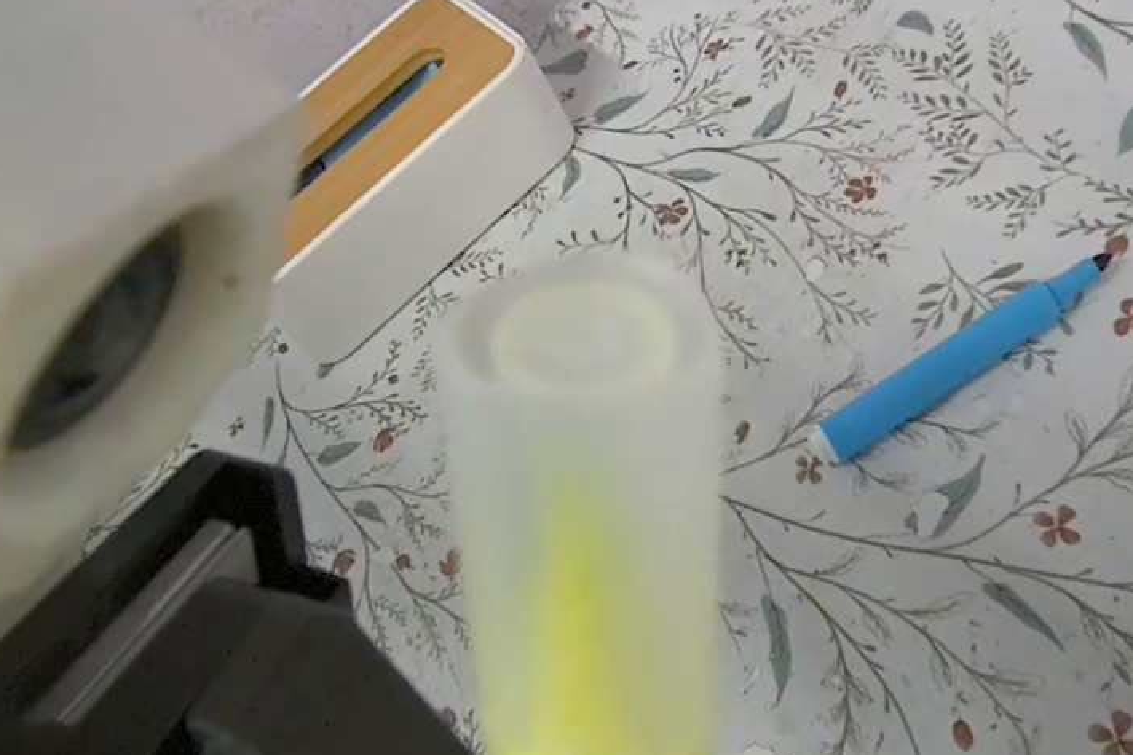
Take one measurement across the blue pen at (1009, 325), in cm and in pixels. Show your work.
Actual size ≈ 11.8 cm
Opposite edges: (829, 446), (1110, 259)
Size in pixels = sqrt((1110 - 829)^2 + (446 - 259)^2) = 338 px
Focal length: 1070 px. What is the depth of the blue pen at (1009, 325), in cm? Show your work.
Distance = focal length * actual size / size in pixels = 1070 * 11.8 / 338 = 37.4 cm
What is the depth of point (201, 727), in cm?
10.8
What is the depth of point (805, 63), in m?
0.53
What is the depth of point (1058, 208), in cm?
41.3
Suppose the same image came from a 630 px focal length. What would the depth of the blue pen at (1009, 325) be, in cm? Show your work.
Distance = focal length * actual size / size in pixels = 630 * 11.8 / 338 = 22.0 cm
